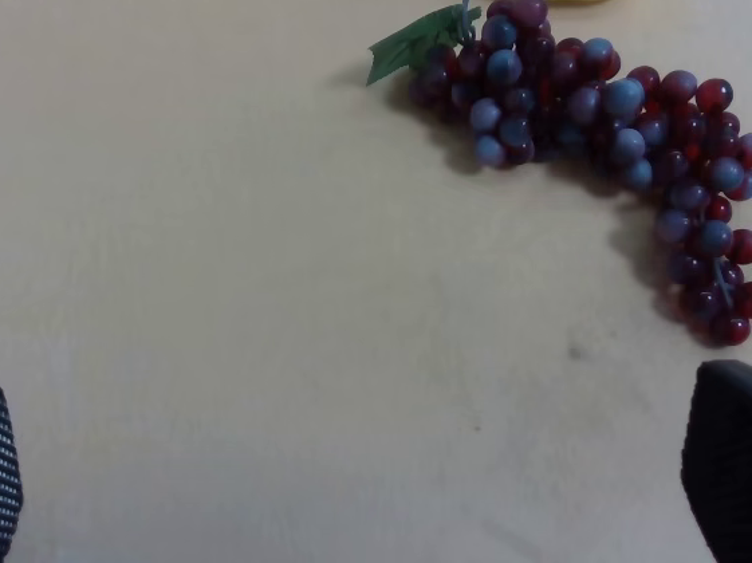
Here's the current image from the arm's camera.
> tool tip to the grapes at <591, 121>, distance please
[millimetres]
348
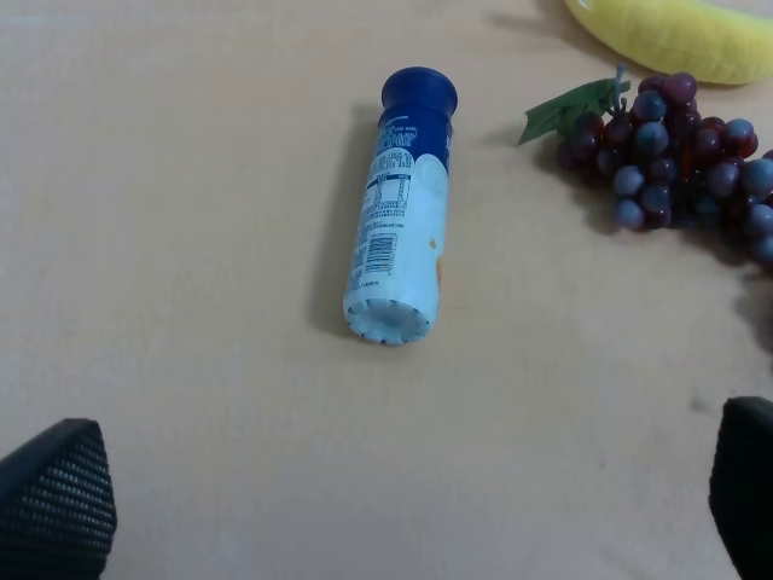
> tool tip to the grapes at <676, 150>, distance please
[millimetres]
368
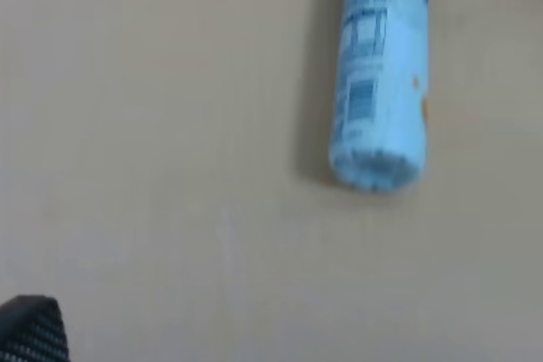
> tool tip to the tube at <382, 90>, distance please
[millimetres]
312
